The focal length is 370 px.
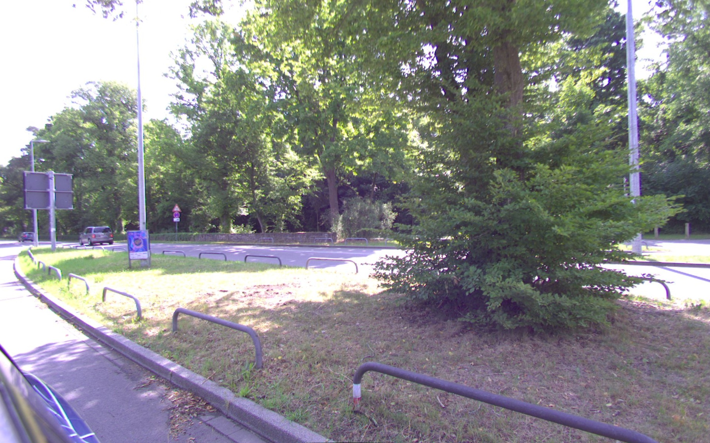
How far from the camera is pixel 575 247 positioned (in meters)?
3.88

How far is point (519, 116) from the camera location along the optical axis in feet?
13.5

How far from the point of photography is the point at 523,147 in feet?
14.8

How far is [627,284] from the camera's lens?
348 centimetres

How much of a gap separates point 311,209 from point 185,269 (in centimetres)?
3676

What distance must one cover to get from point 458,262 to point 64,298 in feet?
25.2

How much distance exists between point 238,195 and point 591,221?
31409 mm

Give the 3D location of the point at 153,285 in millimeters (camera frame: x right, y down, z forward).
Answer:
(-4460, 1456, 8390)

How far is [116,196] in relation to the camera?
173 ft

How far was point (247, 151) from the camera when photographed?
29296mm

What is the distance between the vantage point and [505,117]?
13.6 feet

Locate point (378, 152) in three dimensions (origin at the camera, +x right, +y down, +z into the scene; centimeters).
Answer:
(202, -458, 2574)

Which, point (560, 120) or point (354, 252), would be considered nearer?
point (560, 120)

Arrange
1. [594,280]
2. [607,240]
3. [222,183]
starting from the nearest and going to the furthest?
1. [607,240]
2. [594,280]
3. [222,183]

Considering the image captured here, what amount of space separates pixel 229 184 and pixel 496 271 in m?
30.5

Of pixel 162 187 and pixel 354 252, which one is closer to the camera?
pixel 354 252

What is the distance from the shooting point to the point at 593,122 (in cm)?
443

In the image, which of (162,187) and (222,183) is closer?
(222,183)

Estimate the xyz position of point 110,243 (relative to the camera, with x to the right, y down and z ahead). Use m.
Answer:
(-20.48, 1.93, 31.54)

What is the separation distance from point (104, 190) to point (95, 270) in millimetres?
52943

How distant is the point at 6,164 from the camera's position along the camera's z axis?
3032 inches

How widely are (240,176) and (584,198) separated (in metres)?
31.0

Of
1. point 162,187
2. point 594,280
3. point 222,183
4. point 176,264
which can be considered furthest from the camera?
point 162,187
